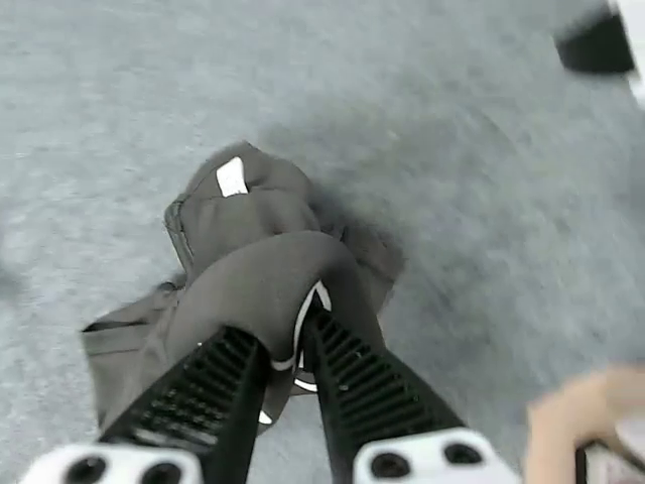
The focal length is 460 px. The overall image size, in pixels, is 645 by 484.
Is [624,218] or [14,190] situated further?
[14,190]

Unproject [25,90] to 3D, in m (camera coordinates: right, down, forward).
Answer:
(-0.238, -0.124, 0.383)

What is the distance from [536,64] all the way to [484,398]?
0.238 meters

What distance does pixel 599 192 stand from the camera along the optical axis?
1.029ft

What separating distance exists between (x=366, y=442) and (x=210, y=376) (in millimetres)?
36

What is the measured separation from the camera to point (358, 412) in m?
0.090

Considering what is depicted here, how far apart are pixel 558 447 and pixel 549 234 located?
137 millimetres

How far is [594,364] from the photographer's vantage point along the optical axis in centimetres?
29.7

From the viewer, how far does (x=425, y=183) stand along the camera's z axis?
329 millimetres

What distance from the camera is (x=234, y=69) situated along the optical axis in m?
0.362

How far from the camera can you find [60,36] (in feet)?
1.271

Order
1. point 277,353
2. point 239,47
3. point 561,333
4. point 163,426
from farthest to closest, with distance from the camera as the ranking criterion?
point 239,47 → point 561,333 → point 277,353 → point 163,426

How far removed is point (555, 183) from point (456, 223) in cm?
7.3

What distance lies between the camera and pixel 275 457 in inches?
12.41

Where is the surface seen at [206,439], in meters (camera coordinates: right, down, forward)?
(-0.019, 0.036, 0.083)

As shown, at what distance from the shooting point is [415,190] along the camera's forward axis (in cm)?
33.0

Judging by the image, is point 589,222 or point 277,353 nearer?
point 277,353

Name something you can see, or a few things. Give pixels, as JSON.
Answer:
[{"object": "dark grey shirt", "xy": [253, 232]}, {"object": "white label", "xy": [233, 176]}]
